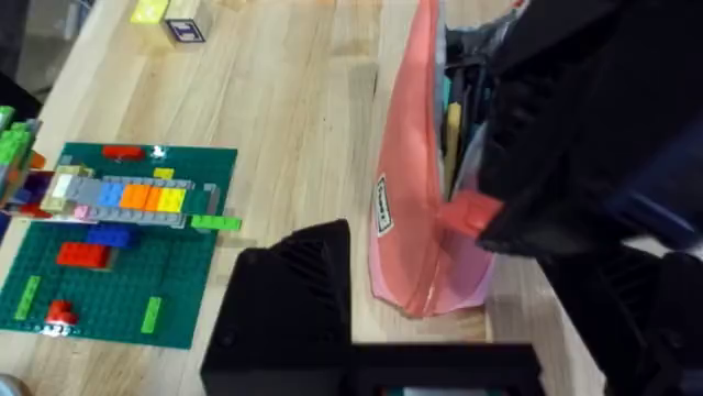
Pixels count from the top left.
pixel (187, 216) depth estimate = 26.2 cm
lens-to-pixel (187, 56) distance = 39.3 cm
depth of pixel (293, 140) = 34.2 cm
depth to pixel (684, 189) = 10.2 cm
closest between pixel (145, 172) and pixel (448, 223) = Pixel (448, 223)
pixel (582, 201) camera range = 12.1 cm
